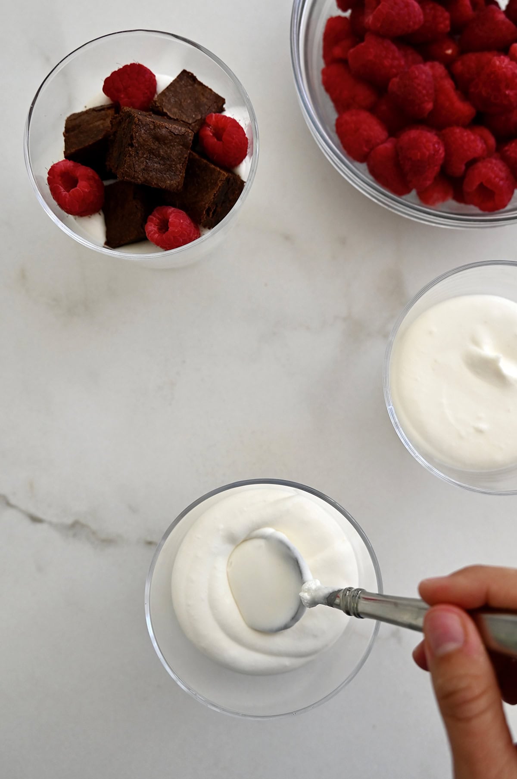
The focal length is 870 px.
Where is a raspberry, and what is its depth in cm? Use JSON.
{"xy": [420, 156], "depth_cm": 32.9}
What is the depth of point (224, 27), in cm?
37.6
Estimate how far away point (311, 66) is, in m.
0.365
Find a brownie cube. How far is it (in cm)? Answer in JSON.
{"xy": [149, 149], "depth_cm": 33.0}
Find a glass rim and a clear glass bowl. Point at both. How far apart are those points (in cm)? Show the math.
Glass rim: pixel (154, 565), depth ≈ 33.6 cm
Clear glass bowl: pixel (246, 684), depth ≈ 33.6 cm
Offset across the image ≈ 5.8 cm
Depth offset = 33.6 - 33.6 = 0.0 cm
Distance = sqrt(offset across the image^2 + depth offset^2) = sqrt(5.8^2 + 0.0^2) = 5.8 cm
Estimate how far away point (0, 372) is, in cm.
37.4
